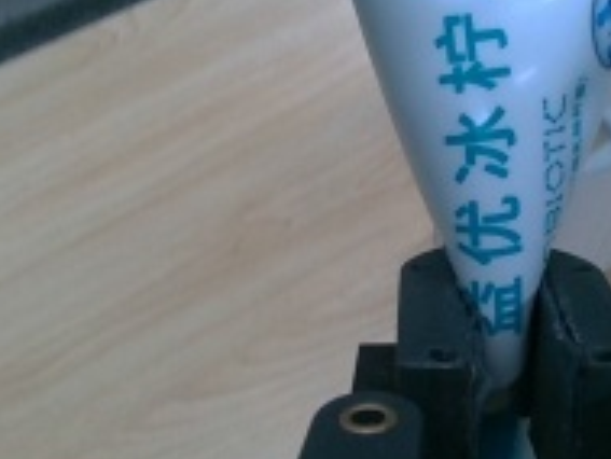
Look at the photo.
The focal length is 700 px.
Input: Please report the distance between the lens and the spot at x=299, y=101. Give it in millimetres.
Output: about 393 millimetres
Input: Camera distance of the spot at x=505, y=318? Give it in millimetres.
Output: about 87 millimetres
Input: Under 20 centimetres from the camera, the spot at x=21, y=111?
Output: no
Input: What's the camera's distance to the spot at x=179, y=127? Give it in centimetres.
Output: about 39.5 centimetres
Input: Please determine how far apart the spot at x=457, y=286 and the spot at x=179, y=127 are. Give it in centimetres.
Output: about 32.3 centimetres
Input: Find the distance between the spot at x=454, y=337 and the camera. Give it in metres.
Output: about 0.079 metres
